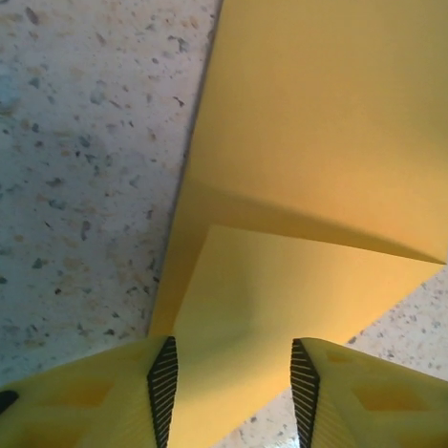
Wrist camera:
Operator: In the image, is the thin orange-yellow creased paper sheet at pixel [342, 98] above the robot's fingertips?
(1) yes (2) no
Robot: 1
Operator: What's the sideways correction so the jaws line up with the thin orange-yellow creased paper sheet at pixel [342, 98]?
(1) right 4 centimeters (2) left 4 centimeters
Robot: 1
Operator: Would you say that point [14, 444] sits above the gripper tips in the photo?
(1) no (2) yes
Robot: 1
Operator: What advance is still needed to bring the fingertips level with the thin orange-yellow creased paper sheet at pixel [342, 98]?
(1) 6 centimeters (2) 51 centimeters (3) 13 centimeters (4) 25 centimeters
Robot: 1
